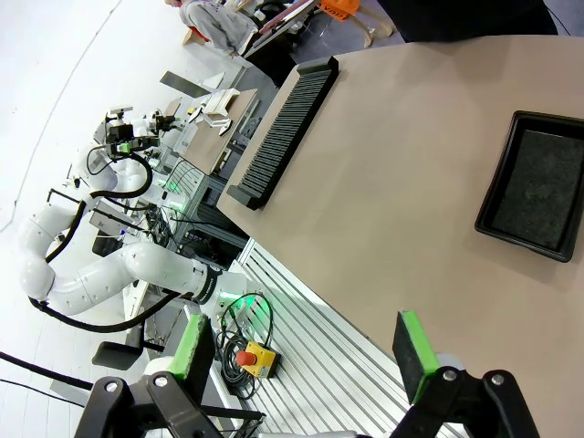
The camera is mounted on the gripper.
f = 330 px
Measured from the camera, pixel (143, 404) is 0.088 metres away.
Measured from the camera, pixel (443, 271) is 0.415 metres away.
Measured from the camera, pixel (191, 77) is 4.292 metres away.
